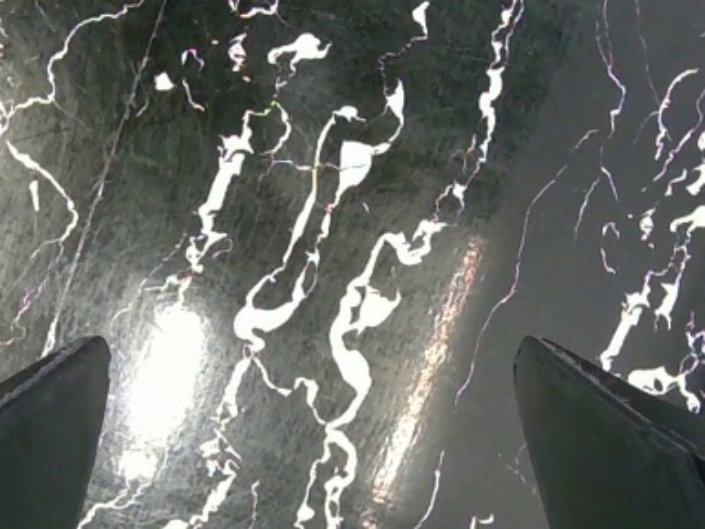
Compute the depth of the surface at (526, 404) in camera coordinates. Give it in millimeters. 146 mm
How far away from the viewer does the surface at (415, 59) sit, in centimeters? 28.4 cm
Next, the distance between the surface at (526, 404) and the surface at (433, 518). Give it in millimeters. 206 mm
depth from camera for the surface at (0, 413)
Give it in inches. 3.9 in
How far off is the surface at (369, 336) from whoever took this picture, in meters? 0.305 m
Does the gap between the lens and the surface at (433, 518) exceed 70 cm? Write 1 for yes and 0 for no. 0
